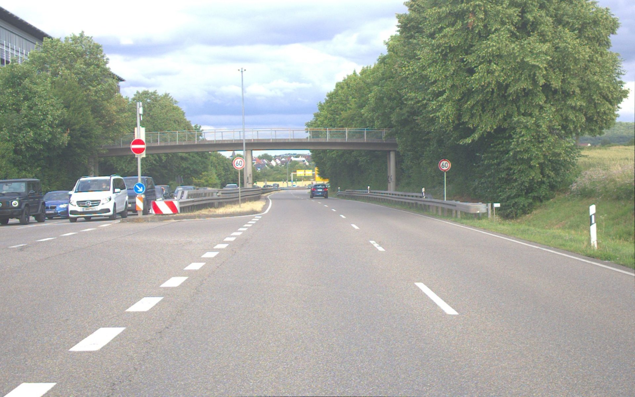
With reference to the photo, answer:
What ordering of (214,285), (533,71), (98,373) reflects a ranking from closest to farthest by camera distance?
1. (98,373)
2. (214,285)
3. (533,71)

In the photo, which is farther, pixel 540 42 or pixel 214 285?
pixel 540 42

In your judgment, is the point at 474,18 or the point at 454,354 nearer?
the point at 454,354

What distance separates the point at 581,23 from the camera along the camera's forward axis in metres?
48.3

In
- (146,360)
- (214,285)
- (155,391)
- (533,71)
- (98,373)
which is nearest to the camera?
(155,391)

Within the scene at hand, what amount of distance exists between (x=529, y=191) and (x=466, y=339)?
122 ft

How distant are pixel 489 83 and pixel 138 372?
38.3 metres

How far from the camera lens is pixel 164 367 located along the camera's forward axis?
9220 mm

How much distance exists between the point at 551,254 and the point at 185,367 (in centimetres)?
1548

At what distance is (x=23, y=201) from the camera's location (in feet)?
155

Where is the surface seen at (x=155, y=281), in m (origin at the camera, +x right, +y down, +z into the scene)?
(-2.41, 1.31, 17.08)

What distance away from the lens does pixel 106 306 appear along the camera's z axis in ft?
45.2

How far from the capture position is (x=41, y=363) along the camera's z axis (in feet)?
30.7

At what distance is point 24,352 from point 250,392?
2.96 metres

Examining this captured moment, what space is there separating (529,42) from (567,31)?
4.31 m

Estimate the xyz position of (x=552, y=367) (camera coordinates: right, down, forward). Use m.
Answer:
(1.96, 1.42, 9.39)

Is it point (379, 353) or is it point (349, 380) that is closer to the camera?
point (349, 380)

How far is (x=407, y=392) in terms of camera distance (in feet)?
26.9

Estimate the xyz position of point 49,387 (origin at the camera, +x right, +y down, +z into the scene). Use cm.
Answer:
(-196, 141, 835)

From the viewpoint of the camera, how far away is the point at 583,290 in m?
15.9

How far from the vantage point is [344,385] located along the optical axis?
8438 mm

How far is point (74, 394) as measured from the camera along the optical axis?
26.5 ft

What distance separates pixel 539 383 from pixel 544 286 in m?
8.11
